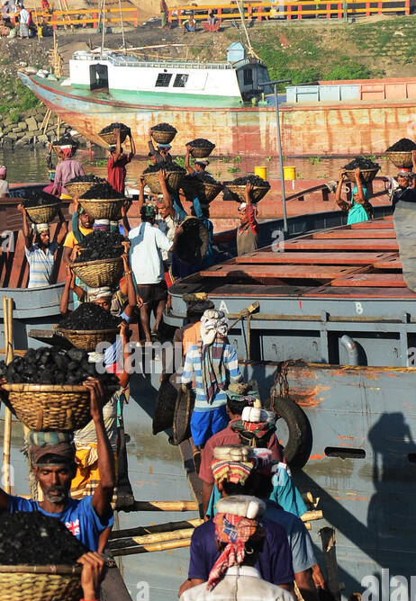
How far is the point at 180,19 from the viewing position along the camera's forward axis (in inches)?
3067

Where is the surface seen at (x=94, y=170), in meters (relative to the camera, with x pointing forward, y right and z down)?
(46.03, -3.91, -4.49)

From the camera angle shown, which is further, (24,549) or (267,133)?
(267,133)

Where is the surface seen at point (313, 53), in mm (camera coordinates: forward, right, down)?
(71485, 5563, -13022)

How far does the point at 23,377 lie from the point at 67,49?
7052 centimetres

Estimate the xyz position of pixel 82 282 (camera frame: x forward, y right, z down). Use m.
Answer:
(12.04, -1.14, -0.17)

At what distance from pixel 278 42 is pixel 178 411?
62638 mm

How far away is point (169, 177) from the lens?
600 inches

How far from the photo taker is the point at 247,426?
317 inches

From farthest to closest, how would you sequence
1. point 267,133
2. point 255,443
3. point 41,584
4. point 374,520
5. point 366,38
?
point 366,38, point 267,133, point 374,520, point 255,443, point 41,584

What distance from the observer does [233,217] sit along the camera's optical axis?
84.4ft

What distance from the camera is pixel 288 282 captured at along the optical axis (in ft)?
50.7

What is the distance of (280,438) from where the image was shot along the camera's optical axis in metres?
13.3

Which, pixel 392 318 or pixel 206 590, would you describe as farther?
pixel 392 318

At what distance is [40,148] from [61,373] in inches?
2458

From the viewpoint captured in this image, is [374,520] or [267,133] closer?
[374,520]

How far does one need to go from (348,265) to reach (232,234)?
15.0 feet

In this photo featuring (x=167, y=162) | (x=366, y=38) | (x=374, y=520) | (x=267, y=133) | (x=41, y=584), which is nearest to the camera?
(x=41, y=584)

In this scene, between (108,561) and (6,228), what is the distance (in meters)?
13.9

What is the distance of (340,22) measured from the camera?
240 feet

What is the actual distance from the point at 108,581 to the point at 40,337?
207 inches

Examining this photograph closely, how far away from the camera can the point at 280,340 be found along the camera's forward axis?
1412 cm

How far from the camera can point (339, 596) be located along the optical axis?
8678mm
